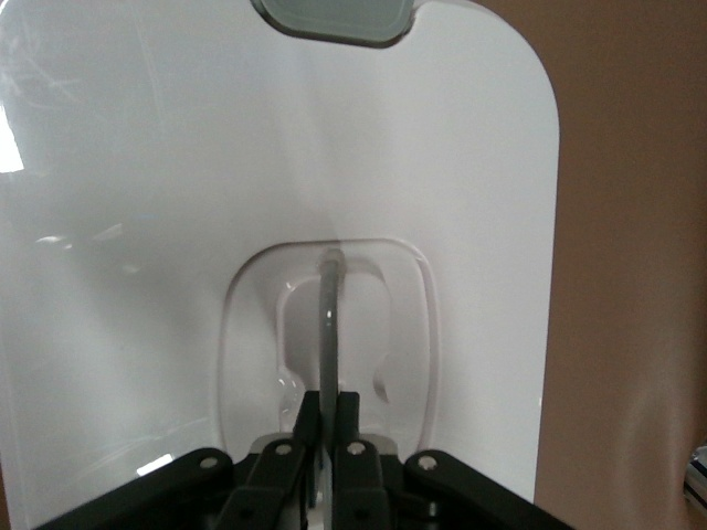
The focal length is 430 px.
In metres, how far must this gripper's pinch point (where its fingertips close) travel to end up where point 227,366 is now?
0.057

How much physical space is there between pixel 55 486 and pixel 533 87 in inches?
10.50

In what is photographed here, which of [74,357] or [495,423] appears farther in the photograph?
[495,423]

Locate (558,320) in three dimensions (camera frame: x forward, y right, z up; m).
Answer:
(0.464, 0.220, -0.056)

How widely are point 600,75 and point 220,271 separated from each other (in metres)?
0.393

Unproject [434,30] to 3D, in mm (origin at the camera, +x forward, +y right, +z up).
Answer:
(185, 34, 104)

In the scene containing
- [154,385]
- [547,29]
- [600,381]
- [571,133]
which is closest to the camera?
[154,385]

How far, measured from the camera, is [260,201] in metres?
0.183

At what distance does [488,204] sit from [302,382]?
12.2 centimetres

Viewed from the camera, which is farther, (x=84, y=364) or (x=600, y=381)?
(x=600, y=381)

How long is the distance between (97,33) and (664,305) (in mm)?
548

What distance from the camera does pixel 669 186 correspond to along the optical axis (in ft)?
1.398

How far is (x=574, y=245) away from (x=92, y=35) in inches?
17.11

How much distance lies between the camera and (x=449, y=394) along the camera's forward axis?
8.67 inches

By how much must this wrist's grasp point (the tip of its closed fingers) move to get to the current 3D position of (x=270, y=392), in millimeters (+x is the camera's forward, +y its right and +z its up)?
(28, -29, 7)

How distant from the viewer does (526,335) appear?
22.5 centimetres

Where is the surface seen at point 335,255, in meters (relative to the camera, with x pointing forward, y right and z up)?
(0.193, -0.010, 0.006)

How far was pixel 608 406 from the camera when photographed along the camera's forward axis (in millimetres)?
503

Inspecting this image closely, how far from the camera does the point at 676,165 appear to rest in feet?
1.378

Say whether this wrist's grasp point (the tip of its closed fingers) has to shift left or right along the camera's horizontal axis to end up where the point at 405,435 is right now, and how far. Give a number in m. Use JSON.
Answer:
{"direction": "right", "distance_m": 0.035}

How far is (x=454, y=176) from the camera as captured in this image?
0.202 metres

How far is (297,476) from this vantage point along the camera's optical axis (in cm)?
10.8

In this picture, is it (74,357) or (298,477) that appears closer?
(298,477)

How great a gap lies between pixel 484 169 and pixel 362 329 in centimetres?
9.6

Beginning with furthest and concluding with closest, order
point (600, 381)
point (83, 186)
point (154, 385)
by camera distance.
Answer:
1. point (600, 381)
2. point (154, 385)
3. point (83, 186)

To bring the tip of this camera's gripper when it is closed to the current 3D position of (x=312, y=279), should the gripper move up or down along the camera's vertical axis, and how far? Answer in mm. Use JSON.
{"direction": "up", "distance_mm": 58}

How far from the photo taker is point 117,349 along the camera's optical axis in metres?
0.177
